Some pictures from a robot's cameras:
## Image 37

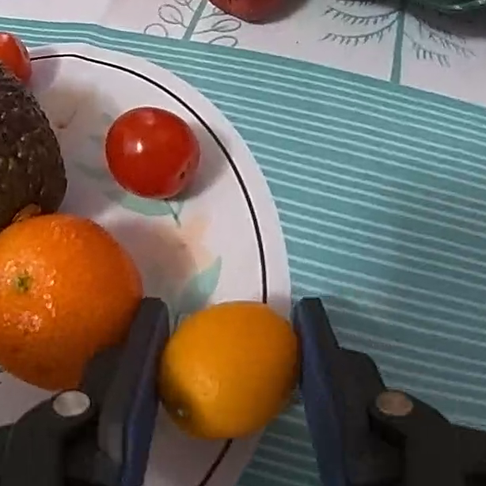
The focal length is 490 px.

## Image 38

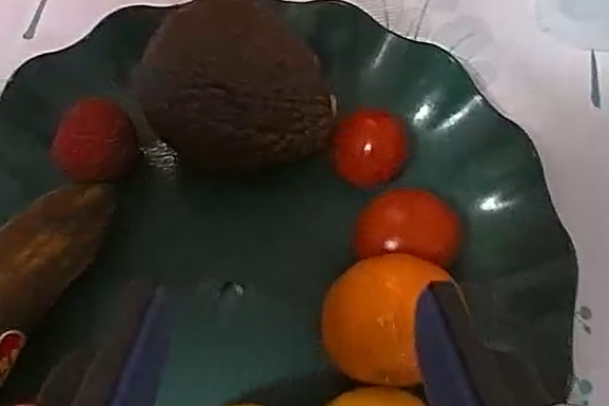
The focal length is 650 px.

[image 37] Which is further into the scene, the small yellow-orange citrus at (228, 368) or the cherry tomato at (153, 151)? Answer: cherry tomato
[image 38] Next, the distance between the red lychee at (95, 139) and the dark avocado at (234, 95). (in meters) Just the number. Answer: 0.058
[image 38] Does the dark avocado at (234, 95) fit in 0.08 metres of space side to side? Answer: Yep
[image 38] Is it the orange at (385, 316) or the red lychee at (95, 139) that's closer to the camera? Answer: orange
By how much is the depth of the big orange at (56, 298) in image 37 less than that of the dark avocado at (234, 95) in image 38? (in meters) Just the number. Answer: 0.110
